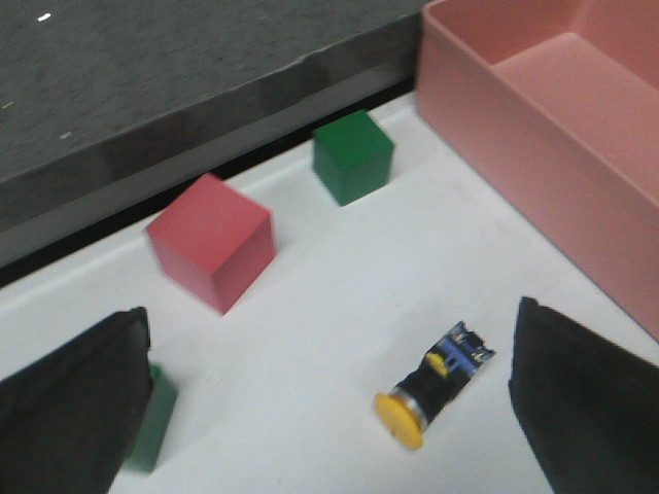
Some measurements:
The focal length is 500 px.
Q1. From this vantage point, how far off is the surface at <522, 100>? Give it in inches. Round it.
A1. 14 inches.

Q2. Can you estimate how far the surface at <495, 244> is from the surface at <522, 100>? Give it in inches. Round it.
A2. 4 inches.

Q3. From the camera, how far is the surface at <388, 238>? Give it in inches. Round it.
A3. 16 inches.

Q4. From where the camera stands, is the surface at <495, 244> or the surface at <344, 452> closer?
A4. The surface at <344, 452>.

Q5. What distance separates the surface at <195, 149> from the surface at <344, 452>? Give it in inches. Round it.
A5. 9 inches.

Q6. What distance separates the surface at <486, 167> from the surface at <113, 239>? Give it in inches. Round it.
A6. 12 inches.

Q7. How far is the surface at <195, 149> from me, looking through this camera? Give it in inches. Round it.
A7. 15 inches.

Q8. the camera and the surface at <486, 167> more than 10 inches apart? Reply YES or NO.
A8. YES.

